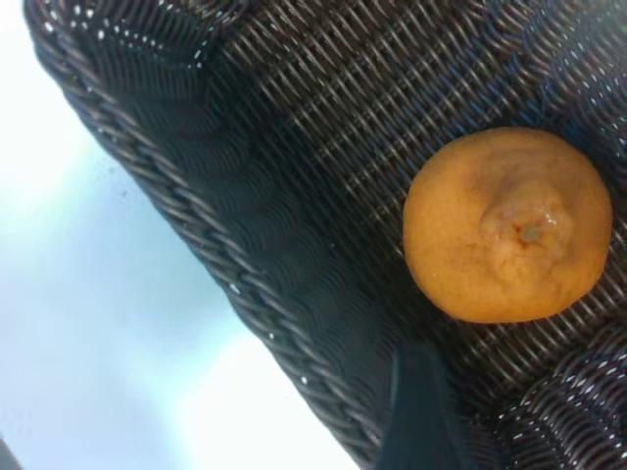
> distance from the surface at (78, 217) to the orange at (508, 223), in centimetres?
roughly 21.2 cm
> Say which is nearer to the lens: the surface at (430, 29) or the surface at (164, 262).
The surface at (430, 29) is the nearer one.
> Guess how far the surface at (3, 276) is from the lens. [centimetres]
Somewhere near 27.1 cm.
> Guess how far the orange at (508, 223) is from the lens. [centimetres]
The camera is 17.6 cm from the orange at (508, 223).
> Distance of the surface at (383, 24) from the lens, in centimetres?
Approximately 22.8 cm.
